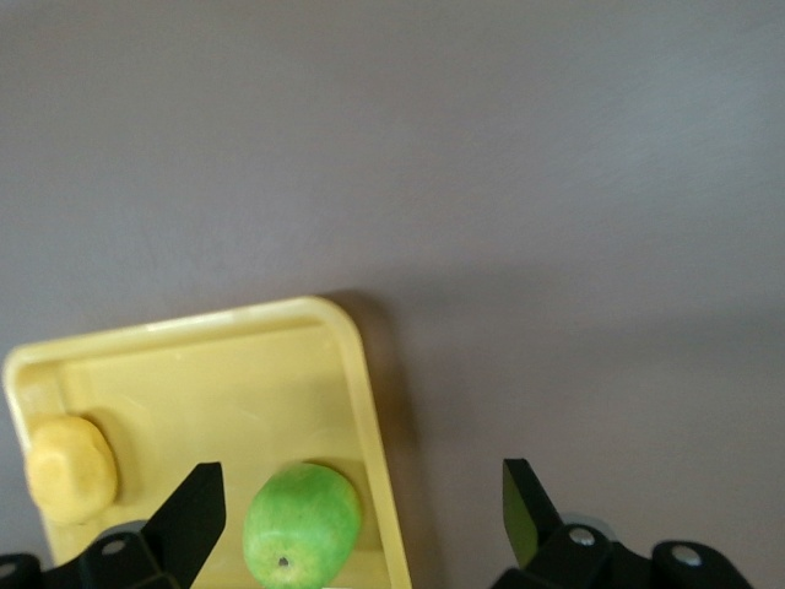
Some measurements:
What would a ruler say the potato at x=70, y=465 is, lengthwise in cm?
8.5 cm.
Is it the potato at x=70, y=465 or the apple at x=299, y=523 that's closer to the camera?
The apple.
